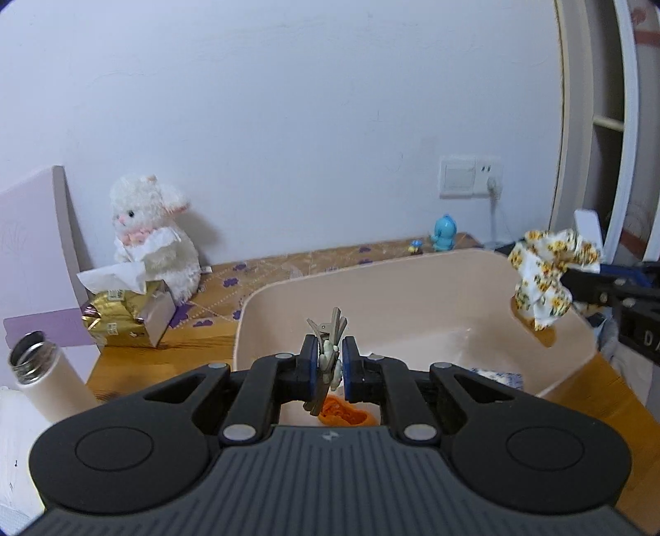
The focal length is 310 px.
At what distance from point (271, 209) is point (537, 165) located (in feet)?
2.18

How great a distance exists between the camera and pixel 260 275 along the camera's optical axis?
0.56 meters

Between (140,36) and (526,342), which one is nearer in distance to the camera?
(526,342)

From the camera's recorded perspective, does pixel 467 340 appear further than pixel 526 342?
Yes

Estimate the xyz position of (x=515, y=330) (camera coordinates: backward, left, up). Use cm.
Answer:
(-30.9, -21.7, -7.3)

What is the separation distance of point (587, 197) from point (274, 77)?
88.4 cm

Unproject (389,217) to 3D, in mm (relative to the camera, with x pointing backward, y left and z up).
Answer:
(-631, -123, 107)

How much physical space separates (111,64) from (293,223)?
0.50m

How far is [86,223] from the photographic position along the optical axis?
500 millimetres

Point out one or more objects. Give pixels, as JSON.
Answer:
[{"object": "slim hair clip", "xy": [328, 330]}]

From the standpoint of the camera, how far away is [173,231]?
46.8 cm

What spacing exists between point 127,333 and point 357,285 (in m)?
0.34

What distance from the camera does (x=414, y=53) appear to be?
46.7 centimetres

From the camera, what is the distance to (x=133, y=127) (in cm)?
43.9

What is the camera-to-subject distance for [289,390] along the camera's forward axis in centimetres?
9.6

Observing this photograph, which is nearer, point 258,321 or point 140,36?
point 258,321

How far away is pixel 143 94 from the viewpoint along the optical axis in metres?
0.41

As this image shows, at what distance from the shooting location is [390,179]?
591mm
